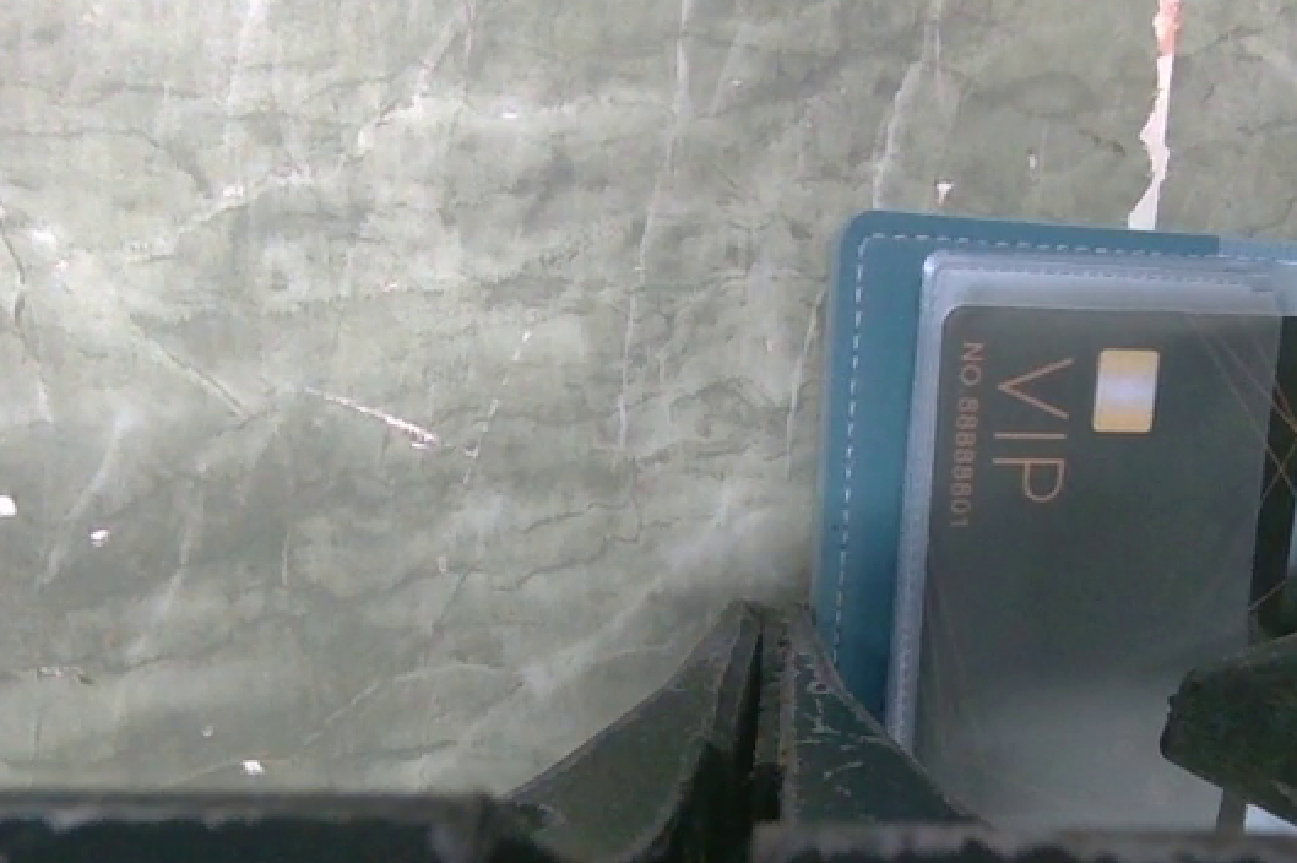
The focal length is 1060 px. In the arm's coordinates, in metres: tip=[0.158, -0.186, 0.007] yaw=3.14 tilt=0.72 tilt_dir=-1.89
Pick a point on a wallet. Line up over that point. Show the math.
Wallet: pixel (864, 444)
Going straight down, the gripper lands at: (759, 615)
Error right in the image ≈ 0.014 m
Error up in the image ≈ 0.025 m
Image right, in the arm's axes = (cos(yaw), sin(yaw)) = (cos(3.14), sin(3.14)) = (-1.000, 0.002)
Image up, in the arm's axes = (-sin(yaw), cos(yaw)) = (-0.002, -1.000)
Move = error right × image right + error up × image up = 0.014 × (-1.000, 0.002) + 0.025 × (-0.002, -1.000) = (-0.014, -0.025) m
New position = tip + move = (0.158, -0.186) + (-0.014, -0.025) = (0.144, -0.211) m
Distance to move = √((-0.014)² + (-0.025)²) = 0.029 m
Lined up before moving (within 0.02 m)? 0.029 ≥ 0.02, so no
